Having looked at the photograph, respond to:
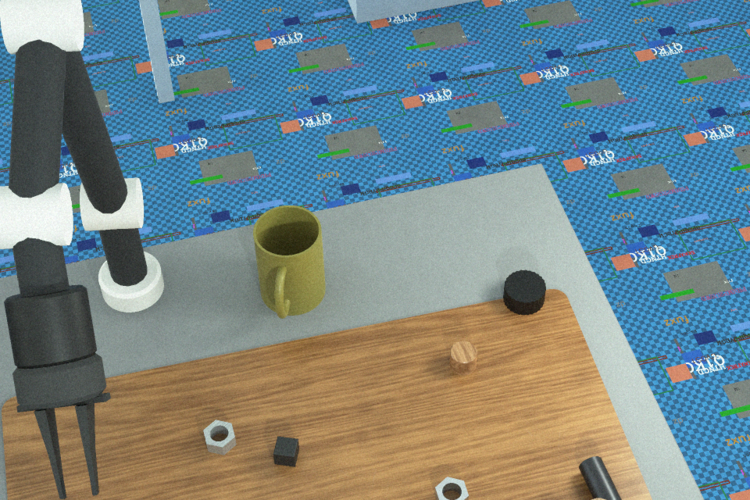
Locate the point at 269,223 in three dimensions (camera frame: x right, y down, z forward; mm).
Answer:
(-124, -32, 1573)

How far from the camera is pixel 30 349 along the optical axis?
1185 millimetres

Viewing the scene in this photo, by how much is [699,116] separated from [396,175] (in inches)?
28.71

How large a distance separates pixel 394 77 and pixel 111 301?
1.703 meters

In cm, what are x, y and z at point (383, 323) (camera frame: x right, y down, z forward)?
(1.1, 8.8, 158.7)

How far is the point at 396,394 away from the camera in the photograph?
152.3 cm

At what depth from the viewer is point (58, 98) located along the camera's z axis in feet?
3.903

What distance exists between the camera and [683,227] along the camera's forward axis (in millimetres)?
2876

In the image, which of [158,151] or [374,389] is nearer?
[374,389]

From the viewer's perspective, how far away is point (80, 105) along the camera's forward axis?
128.5cm

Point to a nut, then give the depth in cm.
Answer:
(218,430), 148.7 cm

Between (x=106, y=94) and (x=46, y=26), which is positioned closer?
(x=46, y=26)

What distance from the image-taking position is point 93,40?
328.9 centimetres

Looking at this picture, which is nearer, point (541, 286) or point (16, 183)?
point (16, 183)

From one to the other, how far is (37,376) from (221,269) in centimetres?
48.5

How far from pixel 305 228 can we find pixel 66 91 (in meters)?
0.409

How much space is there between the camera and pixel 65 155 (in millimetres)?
3038

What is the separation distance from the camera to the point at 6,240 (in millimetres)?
1189

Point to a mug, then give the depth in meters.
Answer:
(291, 273), 1.538 meters
